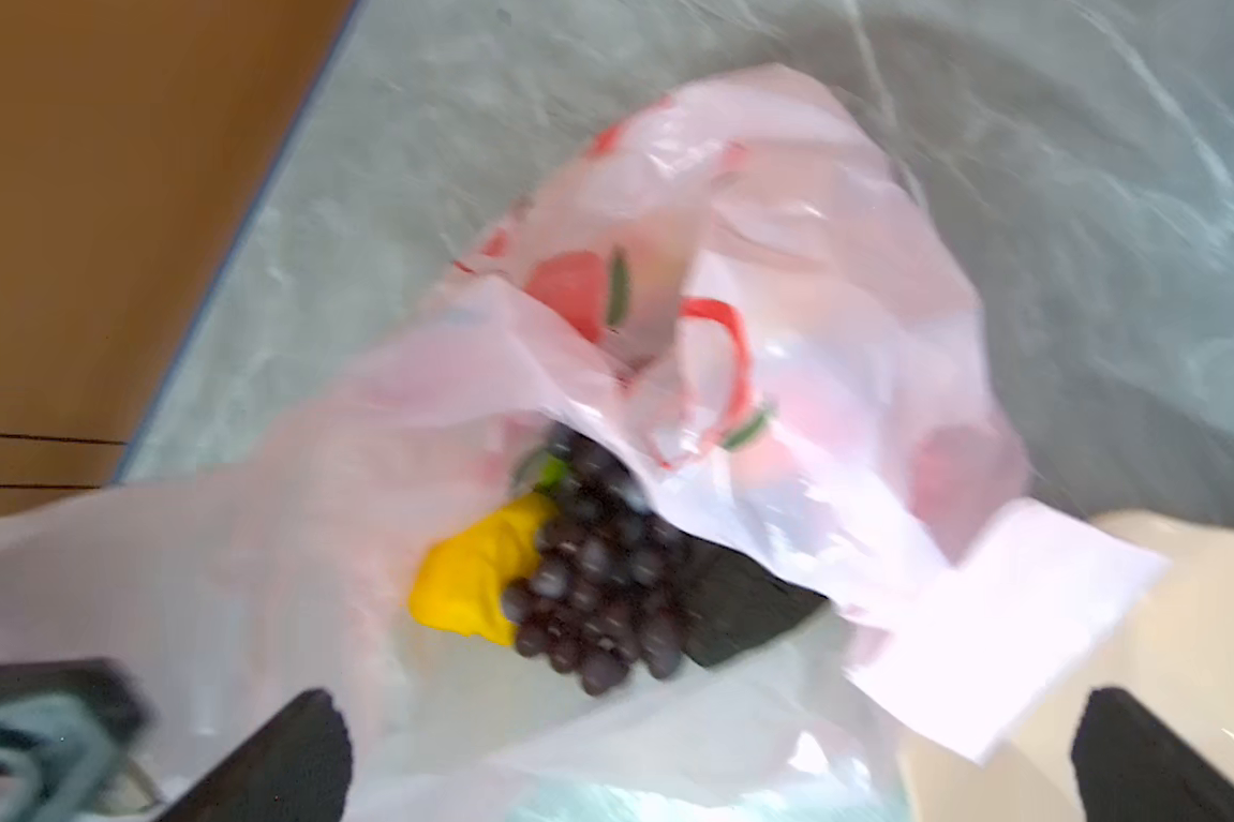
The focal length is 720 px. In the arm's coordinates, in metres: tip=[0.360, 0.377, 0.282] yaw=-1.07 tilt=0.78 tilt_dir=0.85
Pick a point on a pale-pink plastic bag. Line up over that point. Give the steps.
Pale-pink plastic bag: pixel (719, 300)
Where the gripper would land: (852, 605)
Offset right in the picture ≈ -0.035 m
Offset up in the picture ≈ 0.086 m
Picture right, in the arm's axes = (cos(yaw), sin(yaw)) = (cos(-1.07), sin(-1.07)) = (0.480, -0.877)
Picture up, in the arm's axes = (-sin(yaw), cos(yaw)) = (0.877, 0.480)
Move = offset right × picture right + offset up × picture up = -0.035 × (0.480, -0.877) + 0.086 × (0.877, 0.480) = (0.059, 0.072) m
New position = tip + move = (0.360, 0.377) + (0.059, 0.072) = (0.419, 0.449) m
Length of the move = √(0.059² + 0.072²) = 0.093 m
Lined up already (within 0.02 m)? 0.093 ≥ 0.02, so no
